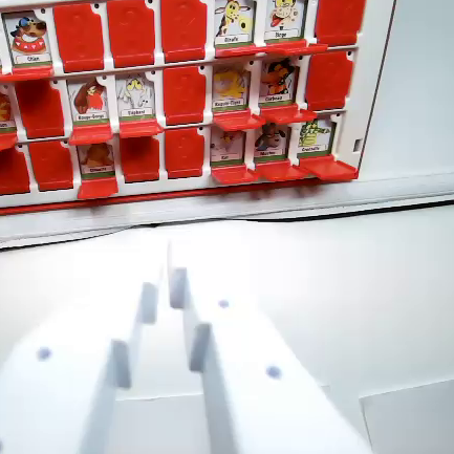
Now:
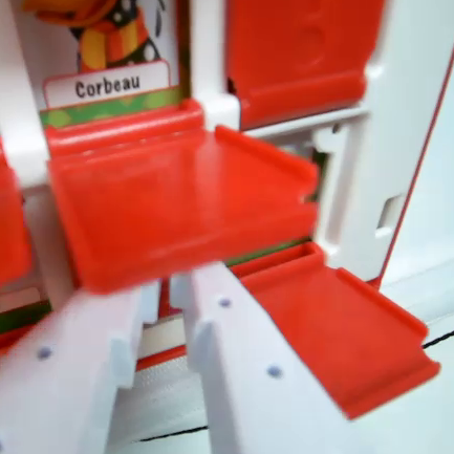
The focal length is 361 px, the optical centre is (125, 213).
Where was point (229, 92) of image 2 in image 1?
[305, 102]
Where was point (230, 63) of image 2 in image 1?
[305, 95]
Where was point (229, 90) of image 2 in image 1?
[305, 101]
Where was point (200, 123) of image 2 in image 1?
[296, 108]
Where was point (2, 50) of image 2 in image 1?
[255, 90]
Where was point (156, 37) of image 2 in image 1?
[288, 88]
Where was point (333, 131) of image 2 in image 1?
[337, 115]
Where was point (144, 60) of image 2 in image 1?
[284, 93]
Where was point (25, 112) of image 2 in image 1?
[256, 103]
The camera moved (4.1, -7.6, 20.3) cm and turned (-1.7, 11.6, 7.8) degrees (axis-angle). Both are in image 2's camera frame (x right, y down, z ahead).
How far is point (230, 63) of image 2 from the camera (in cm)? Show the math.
Match in image 1: (305, 95)
Lens distortion: small
Corrected for the turn = (305, 95) rotated by (1.7, -11.6, -7.8) degrees = (206, 75)
Shift in x = 206 - 230 = -24 px
Pixels from centre = 206 - 125 = 81 px
Depth = (focal length · move right - pixels from centre · move ahead) / shift = (361 · 4.1 - 81 · 20.3) / (-24) = (1480.1 - 1644.3) / (-24) = -164.2 / (-24) = 6.8 cm
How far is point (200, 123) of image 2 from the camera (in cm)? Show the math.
Match in image 1: (296, 108)
Lens distortion: small
Corrected for the turn = (296, 108) rotated by (1.7, -11.6, -7.8) degrees = (200, 87)
Shift in y = 87 - 123 = -36 px
Pixels from centre = 87 - 213 = -126 px
Depth = (focal length · move down - pixels from centre · move ahead) / shift = (361 · (-7.6) - (-126) · 20.3) / (-36) = (-2743.6 - (-2557.8)) / (-36) = -185.8 / (-36) = 5.2 cm
